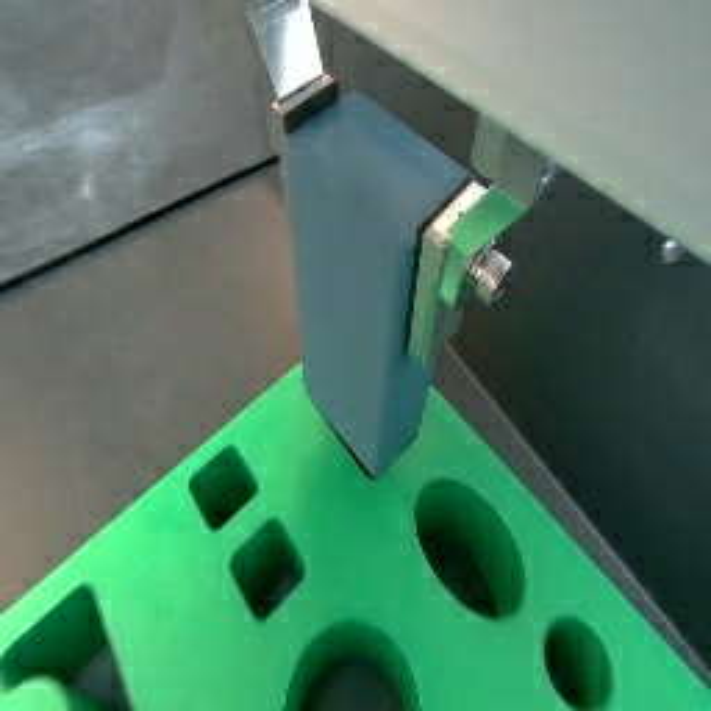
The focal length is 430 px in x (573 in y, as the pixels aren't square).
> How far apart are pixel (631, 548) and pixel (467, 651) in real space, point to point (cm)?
Roughly 12.3cm.
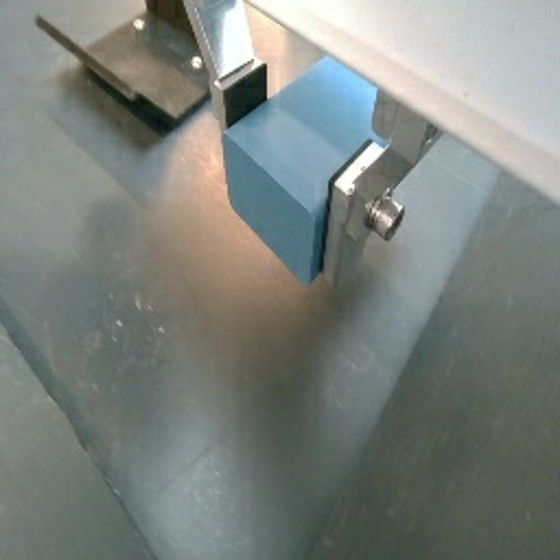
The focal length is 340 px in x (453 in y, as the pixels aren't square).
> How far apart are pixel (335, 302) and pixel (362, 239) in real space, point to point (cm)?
Roughly 8.2cm.
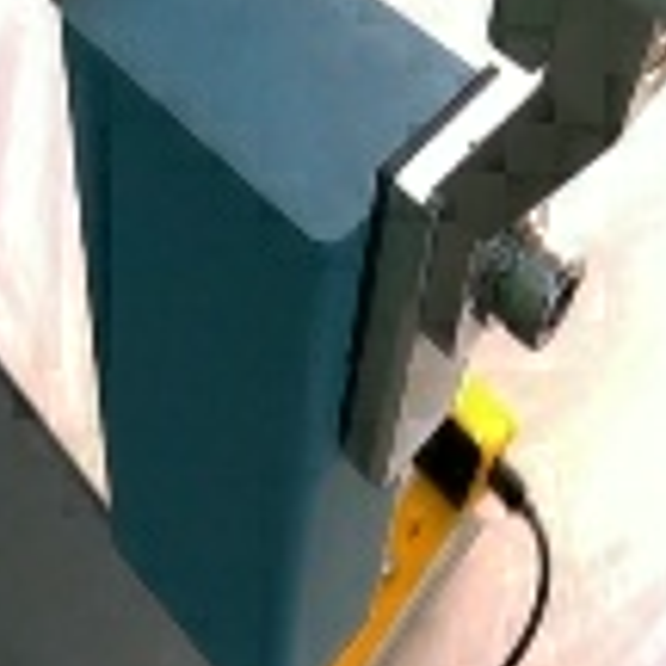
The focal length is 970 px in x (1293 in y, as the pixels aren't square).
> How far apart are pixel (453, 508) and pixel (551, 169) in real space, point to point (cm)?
Roughly 44.3cm.
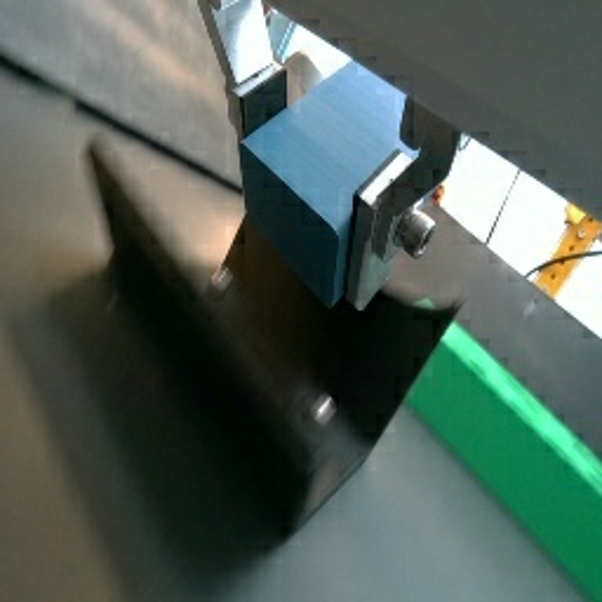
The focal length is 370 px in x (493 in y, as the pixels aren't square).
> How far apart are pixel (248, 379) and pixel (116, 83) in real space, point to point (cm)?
Roughly 29.6cm.
